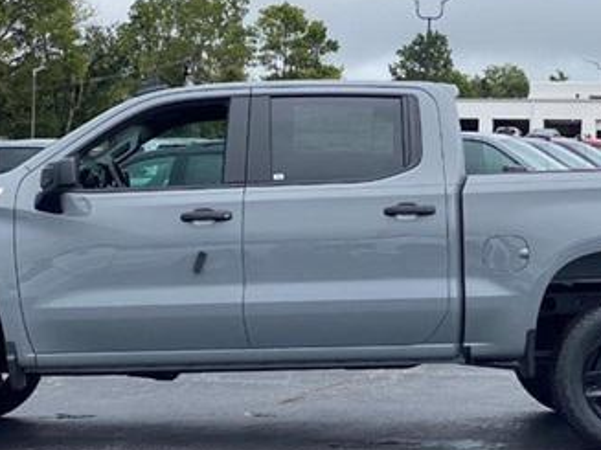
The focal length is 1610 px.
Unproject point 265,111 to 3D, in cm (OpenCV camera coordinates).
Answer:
(-19, -61, 862)

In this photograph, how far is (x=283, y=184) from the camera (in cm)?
845

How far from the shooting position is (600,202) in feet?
27.3

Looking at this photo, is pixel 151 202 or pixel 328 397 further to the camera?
pixel 328 397

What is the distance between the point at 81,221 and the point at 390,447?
2122mm

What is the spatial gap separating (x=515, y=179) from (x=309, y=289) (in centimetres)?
122

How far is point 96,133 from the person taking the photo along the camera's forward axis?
8638 mm

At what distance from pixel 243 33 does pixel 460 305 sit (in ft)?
229

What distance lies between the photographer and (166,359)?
8.39 metres

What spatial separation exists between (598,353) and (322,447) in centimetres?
160

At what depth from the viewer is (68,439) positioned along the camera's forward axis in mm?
9171

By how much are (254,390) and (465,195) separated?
11.3 feet

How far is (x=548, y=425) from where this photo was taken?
31.3 ft

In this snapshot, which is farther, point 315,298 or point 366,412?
point 366,412

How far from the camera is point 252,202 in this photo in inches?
329

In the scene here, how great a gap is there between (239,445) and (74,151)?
1883 mm

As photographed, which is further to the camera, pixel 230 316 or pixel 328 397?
pixel 328 397

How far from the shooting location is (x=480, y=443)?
353 inches

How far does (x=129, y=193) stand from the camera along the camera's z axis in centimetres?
850

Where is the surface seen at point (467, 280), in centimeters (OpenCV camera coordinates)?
(86, 28, 831)

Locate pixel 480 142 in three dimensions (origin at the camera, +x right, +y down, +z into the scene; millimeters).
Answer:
(1862, -855, 16630)
